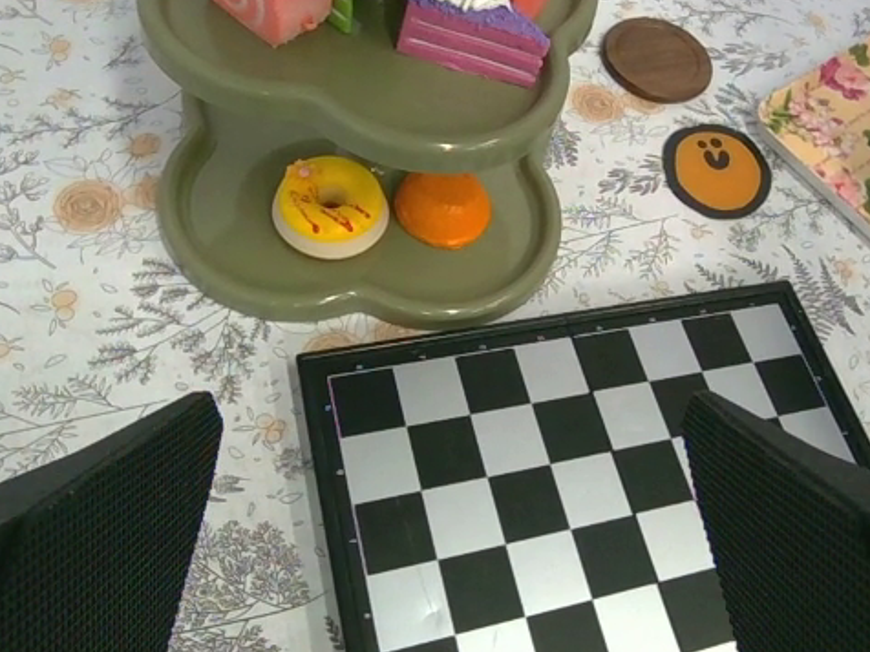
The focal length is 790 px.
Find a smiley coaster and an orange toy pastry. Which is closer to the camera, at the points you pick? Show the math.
Smiley coaster: pixel (711, 161), depth ≈ 57.6 cm
Orange toy pastry: pixel (443, 201), depth ≈ 48.3 cm
Compare the depths: 48.3 < 57.6
Answer: orange toy pastry
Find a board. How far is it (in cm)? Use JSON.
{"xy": [529, 585], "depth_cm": 38.5}
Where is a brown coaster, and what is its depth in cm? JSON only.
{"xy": [653, 55], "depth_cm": 62.0}
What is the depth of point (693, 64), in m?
0.623
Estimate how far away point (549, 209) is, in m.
0.511
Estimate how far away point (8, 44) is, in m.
0.525
